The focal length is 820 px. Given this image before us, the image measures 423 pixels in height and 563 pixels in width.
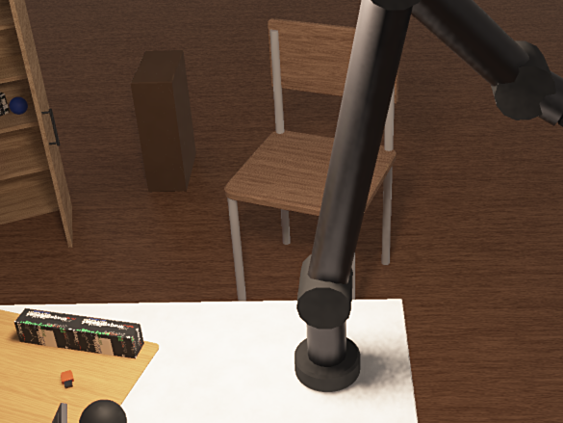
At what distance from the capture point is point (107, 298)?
2.797 m

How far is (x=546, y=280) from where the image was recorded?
9.030 feet

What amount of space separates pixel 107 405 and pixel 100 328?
19.1 cm

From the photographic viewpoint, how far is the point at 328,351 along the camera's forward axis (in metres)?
1.203

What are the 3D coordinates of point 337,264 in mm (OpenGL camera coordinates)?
(76, -72, -1113)

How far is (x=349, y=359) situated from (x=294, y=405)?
108mm

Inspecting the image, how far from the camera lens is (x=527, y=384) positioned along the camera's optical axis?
236.3cm

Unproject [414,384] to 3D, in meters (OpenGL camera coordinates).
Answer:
(0.390, -0.508, -2.388)

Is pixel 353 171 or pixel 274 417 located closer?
pixel 353 171

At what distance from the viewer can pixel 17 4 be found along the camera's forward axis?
2.616 m

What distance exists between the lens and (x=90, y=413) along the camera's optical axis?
1.126 metres

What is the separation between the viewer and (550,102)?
3.439 ft

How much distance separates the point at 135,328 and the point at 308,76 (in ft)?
4.836

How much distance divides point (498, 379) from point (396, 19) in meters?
1.711

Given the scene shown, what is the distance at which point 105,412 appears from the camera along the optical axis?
1126 millimetres
